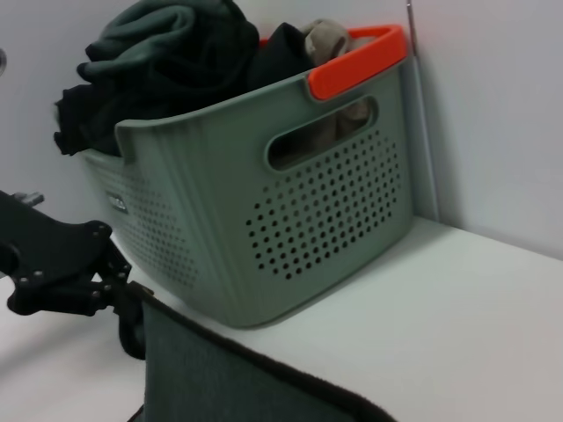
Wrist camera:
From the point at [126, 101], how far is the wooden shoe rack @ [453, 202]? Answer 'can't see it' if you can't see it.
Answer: can't see it
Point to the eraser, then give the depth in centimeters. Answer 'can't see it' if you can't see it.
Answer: can't see it
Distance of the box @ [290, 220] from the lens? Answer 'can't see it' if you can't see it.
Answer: Approx. 44.9 centimeters
